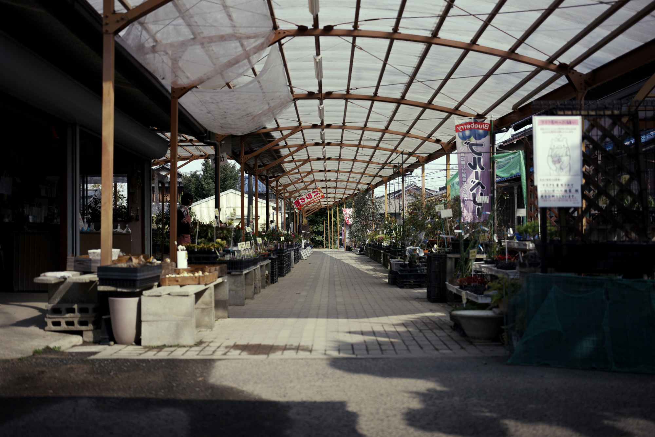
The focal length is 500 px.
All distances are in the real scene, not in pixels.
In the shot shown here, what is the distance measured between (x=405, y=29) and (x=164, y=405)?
7750 millimetres

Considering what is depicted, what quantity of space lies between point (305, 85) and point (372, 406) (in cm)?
954

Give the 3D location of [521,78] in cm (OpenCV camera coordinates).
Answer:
(408, -294, 1052)

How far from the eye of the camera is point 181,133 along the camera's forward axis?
40.6 feet

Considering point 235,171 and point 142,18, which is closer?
point 142,18

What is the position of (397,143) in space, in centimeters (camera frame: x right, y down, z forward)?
(254, -272, 1805)

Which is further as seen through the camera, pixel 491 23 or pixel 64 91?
pixel 491 23

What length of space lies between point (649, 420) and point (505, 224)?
46.1ft

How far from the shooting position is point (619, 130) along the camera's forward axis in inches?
213

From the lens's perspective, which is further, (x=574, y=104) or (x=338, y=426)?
(x=574, y=104)

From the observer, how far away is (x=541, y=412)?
344 cm

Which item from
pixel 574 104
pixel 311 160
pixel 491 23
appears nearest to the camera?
pixel 574 104

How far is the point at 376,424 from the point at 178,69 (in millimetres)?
6086

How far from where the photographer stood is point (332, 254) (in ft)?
102

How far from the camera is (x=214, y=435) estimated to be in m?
3.05

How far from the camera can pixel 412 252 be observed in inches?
483

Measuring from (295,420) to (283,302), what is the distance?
592cm

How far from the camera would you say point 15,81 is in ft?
19.5

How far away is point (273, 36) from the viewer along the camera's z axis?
27.9 feet

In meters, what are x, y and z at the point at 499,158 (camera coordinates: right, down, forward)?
(3.85, -1.34, 11.16)

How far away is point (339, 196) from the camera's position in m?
43.4

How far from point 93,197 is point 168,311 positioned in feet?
34.8

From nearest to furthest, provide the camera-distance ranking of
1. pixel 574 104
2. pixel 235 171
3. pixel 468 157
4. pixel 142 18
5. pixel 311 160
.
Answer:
pixel 574 104
pixel 142 18
pixel 468 157
pixel 311 160
pixel 235 171
